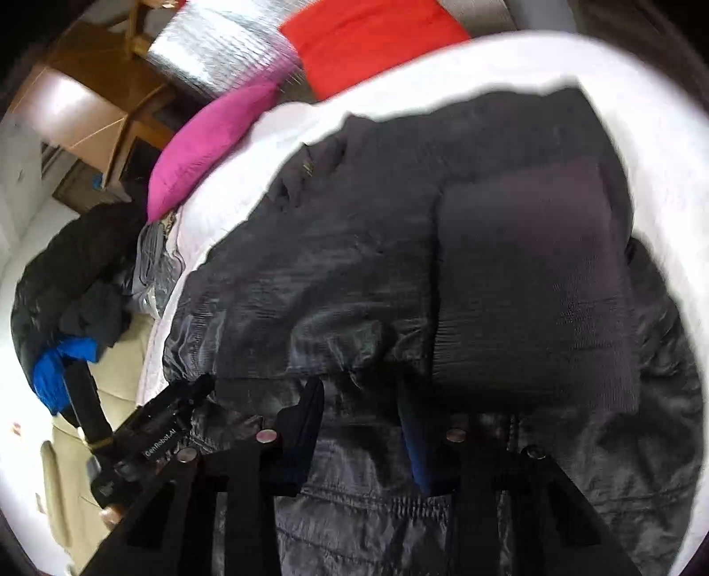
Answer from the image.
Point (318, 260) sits 0.15 metres from the camera.
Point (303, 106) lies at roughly 0.42 metres from the camera.
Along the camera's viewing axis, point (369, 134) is 0.24 metres out.
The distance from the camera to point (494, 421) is 0.09 metres.
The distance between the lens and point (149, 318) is 0.63 metres.
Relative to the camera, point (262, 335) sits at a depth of 0.15 metres.
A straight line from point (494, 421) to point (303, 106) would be 0.58 metres long.
